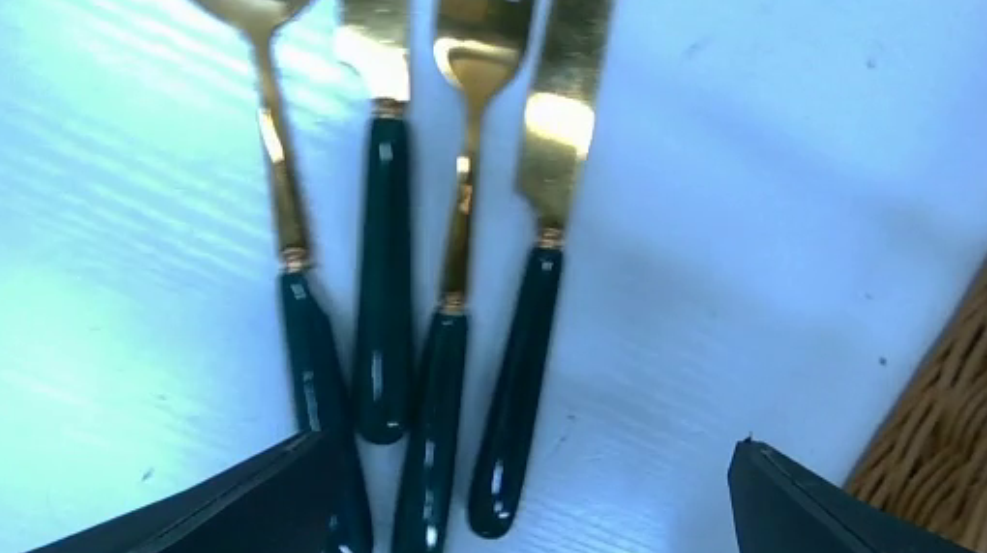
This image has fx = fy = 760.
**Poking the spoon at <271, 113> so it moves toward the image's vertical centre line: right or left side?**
Left.

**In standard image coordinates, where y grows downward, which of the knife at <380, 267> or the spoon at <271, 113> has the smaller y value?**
The spoon.

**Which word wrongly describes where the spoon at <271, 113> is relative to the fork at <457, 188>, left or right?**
Right.

